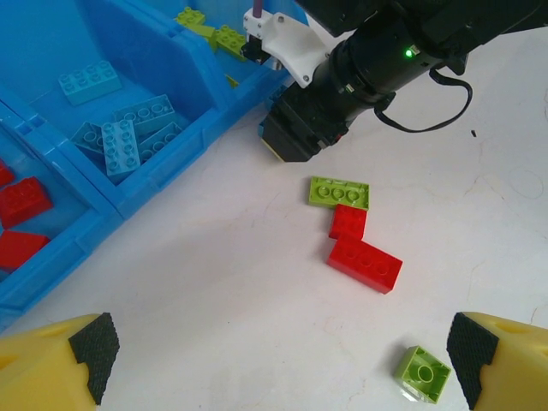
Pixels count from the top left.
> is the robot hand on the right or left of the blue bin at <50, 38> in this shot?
right
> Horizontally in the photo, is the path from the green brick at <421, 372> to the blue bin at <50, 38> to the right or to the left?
left
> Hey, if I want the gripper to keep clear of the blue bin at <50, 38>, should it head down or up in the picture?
down
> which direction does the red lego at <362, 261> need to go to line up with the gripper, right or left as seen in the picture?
left
